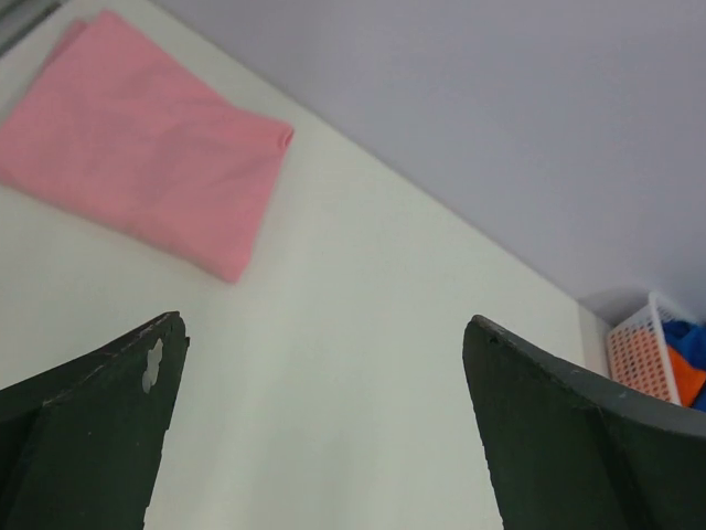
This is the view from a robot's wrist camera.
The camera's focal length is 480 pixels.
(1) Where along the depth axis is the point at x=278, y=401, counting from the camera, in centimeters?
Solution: about 43.5 cm
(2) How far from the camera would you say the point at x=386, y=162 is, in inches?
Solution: about 27.1 in
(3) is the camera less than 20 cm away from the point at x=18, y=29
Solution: no
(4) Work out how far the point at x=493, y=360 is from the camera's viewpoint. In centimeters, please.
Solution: about 12.4 cm
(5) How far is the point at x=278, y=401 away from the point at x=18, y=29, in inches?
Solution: about 17.9 in
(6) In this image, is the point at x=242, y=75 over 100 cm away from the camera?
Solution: no
